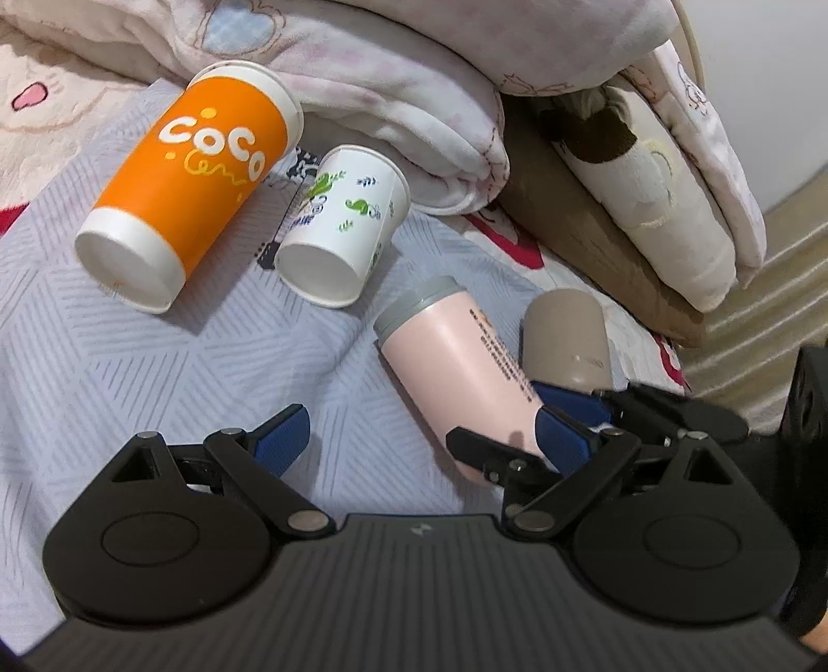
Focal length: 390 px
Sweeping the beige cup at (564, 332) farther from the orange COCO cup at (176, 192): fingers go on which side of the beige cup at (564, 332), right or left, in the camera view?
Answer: left
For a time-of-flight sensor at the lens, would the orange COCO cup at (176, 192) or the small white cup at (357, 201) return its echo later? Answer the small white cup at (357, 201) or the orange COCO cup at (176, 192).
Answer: the small white cup
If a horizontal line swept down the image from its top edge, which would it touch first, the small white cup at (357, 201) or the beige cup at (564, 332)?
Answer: the small white cup
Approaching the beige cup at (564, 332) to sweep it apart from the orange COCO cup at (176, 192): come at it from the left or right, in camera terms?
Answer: left
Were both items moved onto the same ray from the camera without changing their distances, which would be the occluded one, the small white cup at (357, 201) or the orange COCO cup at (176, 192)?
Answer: the small white cup
